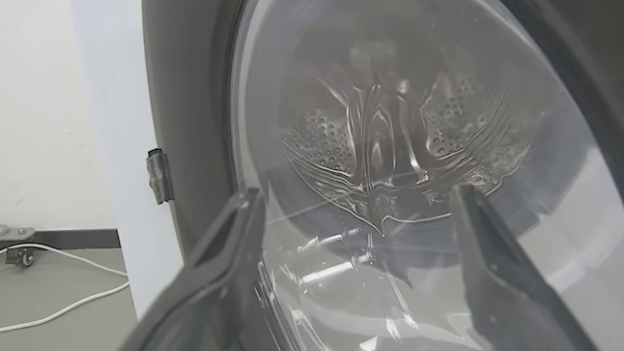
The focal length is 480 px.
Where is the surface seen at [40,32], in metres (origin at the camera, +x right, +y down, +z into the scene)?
(-0.542, -0.286, 0.998)

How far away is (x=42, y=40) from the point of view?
1.005 metres

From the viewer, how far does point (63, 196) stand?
45.49 inches

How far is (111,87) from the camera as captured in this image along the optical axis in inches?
16.77

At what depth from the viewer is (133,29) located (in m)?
0.404

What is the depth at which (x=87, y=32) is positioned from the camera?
1.345ft

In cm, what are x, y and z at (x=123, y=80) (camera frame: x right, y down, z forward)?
(-16.0, -8.1, 42.2)

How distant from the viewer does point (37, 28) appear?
99.5 centimetres

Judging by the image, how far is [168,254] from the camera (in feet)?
1.614

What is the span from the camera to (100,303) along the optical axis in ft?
3.362

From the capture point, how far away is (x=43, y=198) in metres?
1.159
